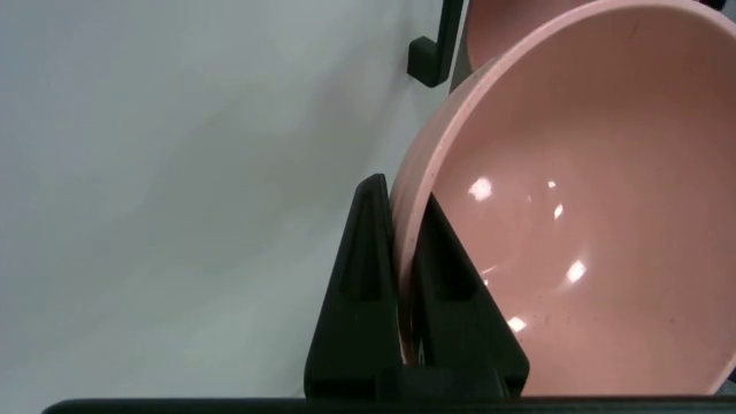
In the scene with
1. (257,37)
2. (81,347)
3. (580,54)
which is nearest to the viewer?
(580,54)

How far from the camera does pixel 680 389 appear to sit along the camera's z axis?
0.150 meters

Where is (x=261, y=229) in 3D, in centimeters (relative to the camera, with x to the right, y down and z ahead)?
(-6.3, 1.0, 22.9)

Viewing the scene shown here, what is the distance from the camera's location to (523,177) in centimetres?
16.4

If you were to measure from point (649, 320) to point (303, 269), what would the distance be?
216 millimetres

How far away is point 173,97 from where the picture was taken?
0.468 feet

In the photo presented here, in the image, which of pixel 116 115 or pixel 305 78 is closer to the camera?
pixel 116 115

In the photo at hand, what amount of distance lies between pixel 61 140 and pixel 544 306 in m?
0.204

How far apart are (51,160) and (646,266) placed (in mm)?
241

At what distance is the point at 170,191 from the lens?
0.169m

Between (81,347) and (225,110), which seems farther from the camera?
(81,347)

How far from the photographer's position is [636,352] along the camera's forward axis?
16.4 cm

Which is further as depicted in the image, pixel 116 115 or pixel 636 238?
pixel 636 238

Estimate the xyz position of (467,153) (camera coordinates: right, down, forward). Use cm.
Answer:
(3.9, -2.3, 14.5)

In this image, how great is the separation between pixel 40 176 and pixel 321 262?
200 mm

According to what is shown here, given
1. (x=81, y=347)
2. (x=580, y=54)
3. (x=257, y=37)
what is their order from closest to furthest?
(x=580, y=54) → (x=257, y=37) → (x=81, y=347)

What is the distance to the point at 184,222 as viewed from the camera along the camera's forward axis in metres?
0.186

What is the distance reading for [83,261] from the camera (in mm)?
163

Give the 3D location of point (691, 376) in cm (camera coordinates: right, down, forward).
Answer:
(13.3, 6.7, 15.3)

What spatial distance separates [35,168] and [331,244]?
195 mm

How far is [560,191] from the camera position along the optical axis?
16.8 cm

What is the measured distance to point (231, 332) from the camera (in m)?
0.287
